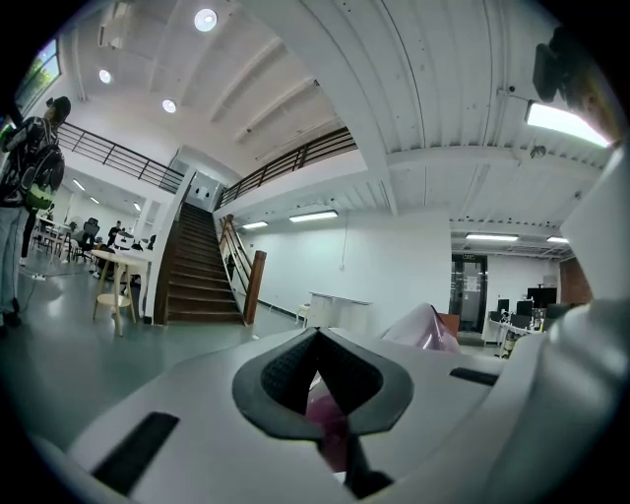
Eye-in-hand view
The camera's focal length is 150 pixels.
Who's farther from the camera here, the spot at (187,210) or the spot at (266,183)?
spot at (187,210)
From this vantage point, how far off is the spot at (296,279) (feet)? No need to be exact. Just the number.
12
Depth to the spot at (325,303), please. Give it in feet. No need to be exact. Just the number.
8
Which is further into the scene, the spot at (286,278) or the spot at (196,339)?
spot at (286,278)
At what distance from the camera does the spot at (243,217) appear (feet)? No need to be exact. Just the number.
15
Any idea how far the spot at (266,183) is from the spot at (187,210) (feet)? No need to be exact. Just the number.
11
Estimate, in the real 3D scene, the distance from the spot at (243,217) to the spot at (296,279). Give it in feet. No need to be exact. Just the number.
9
